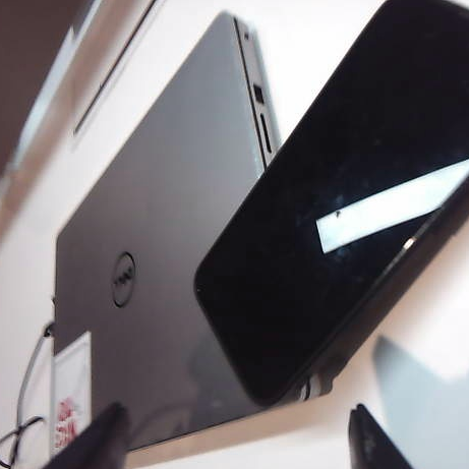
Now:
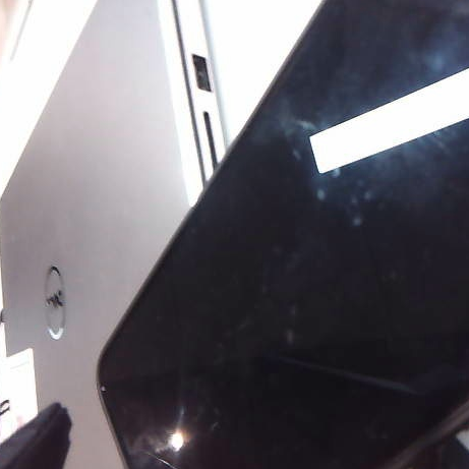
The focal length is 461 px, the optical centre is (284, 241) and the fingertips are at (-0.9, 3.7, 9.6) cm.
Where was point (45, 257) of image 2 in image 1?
[116, 250]
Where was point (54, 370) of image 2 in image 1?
[116, 335]
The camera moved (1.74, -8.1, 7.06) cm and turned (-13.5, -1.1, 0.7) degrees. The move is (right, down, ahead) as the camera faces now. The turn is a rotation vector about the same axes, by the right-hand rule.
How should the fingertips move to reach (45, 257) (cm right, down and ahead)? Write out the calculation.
In image 1: (116, 250)
Lens distortion: small
Without the rotation = (116, 250) rotated by (13.5, 1.1, -0.7) degrees = (122, 142)
Disparity in y = 142 - 257 = -115 px
Pixels from centre = 142 - 241 = -99 px
Depth = (focal length * move down - pixels from centre * move ahead) / disparity = (461 * (-8.1) - (-99) * 7.06) / (-115) = (-3734.1 - (-698.94)) / (-115) = -3035.16 / (-115) = 26.4 cm
Right of the camera = (x - centre x) * depth / focal length = (45 - 284) * 26.4 / 461 = -13.7 cm
Down from the camera = (y - centre y) * depth / focal length = (257 - 241) * 26.4 / 461 = 0.9 cm
From the fingertips = (right, down, depth) - fingertips = (-13.7, 0.9, 26.4) - (-0.9, 3.7, 9.6) = (-12.8, -2.8, 16.8) cm
Between the fingers? no
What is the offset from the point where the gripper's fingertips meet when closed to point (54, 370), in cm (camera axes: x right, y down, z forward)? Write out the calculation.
In image 1: (116, 335)
Lens distortion: small
Without the rotation = (116, 335) rotated by (13.5, 1.1, -0.7) degrees = (130, 227)
Disparity in y = 227 - 370 = -143 px
Pixels from centre = 227 - 241 = -14 px
Depth = (focal length * move down - pixels from centre * move ahead) / disparity = (461 * (-8.1) - (-14) * 7.06) / (-143) = (-3734.1 - (-98.84)) / (-143) = -3635.26 / (-143) = 25.4 cm
Right of the camera = (x - centre x) * depth / focal length = (54 - 284) * 25.4 / 461 = -12.7 cm
Down from the camera = (y - centre y) * depth / focal length = (370 - 241) * 25.4 / 461 = 7.1 cm
From the fingertips = (right, down, depth) - fingertips = (-12.7, 7.1, 25.4) - (-0.9, 3.7, 9.6) = (-11.8, 3.4, 15.8) cm
Between the fingers? no
